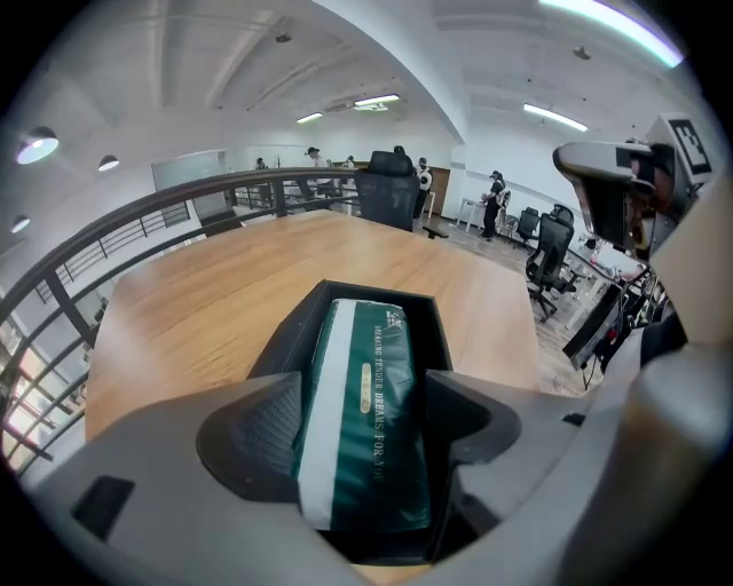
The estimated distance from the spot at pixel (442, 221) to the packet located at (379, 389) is 510.6 cm.
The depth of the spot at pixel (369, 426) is 7.2 cm.
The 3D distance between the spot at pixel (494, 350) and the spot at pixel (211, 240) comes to 86.9 cm.
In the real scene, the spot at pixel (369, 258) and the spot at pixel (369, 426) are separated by 41.4 cm, point to point.
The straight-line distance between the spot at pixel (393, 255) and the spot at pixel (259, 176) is 84.7 cm.
